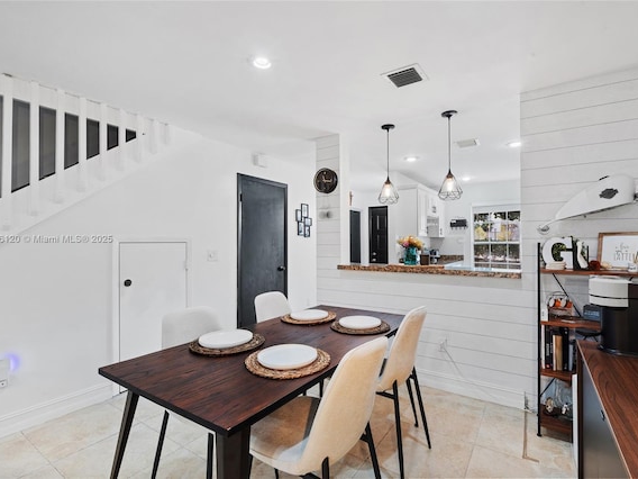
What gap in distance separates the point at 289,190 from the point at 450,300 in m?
2.74

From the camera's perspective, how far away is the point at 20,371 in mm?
2385

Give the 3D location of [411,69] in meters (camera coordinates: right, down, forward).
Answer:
(0.61, -1.11, 2.16)

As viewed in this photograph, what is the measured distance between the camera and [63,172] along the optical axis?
8.38ft

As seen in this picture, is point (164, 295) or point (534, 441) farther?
point (164, 295)

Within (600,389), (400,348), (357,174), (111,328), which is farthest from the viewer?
(357,174)

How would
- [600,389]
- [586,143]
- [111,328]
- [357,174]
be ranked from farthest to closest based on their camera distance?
[357,174] → [111,328] → [586,143] → [600,389]

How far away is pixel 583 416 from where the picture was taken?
1553 millimetres

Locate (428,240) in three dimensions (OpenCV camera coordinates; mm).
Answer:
(2178, 11, 6539)

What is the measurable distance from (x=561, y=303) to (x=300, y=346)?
184 centimetres

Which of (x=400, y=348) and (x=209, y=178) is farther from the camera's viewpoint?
(x=209, y=178)

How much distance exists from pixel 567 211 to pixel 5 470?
372cm

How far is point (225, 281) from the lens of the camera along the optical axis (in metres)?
3.82

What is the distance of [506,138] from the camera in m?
3.60

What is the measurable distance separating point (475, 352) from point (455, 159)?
277cm

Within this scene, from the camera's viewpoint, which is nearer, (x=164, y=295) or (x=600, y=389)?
(x=600, y=389)

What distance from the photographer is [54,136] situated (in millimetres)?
2596

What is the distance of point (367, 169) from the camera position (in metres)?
5.00

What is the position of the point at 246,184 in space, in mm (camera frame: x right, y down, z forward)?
(-878, -664, 4077)

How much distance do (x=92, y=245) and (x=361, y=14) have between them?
2.60 meters

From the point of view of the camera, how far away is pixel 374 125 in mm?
3222

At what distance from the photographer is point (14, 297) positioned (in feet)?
7.74

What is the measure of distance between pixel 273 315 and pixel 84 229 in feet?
5.40
